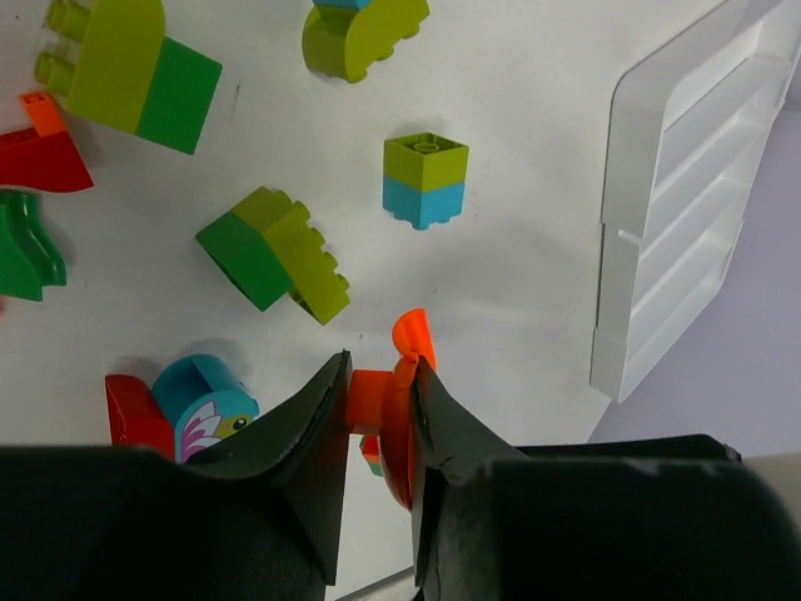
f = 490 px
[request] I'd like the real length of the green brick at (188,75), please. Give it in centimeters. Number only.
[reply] 3.1
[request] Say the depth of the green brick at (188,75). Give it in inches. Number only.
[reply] 6.1
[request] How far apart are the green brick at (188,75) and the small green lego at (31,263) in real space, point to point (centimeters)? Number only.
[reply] 8.2
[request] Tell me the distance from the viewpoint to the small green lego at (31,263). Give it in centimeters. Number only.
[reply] 16.3
